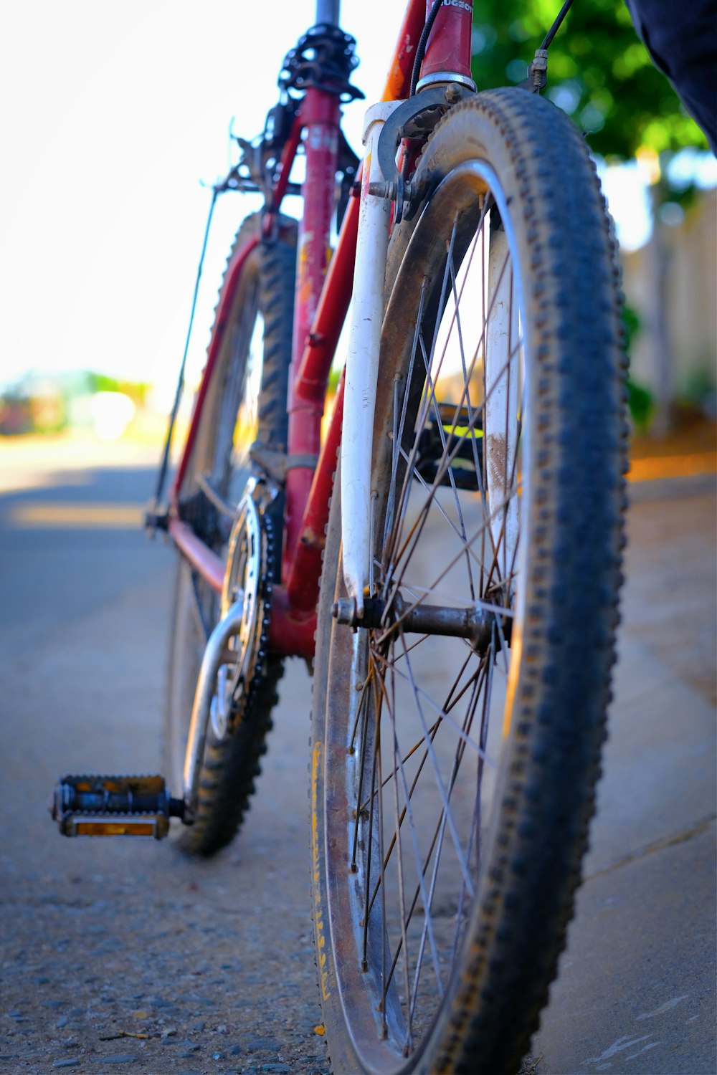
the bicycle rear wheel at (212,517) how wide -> Somewhere near 0.05 meters.
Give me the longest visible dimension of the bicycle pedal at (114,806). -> My estimate is 0.12 meters.
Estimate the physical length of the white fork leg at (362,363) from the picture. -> Around 0.35 meters, longest side.
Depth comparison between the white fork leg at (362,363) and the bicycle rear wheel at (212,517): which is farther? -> The bicycle rear wheel is farther.
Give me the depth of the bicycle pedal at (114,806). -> Close to 1.30 meters.
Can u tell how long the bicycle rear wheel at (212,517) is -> Approximately 0.66 meters.
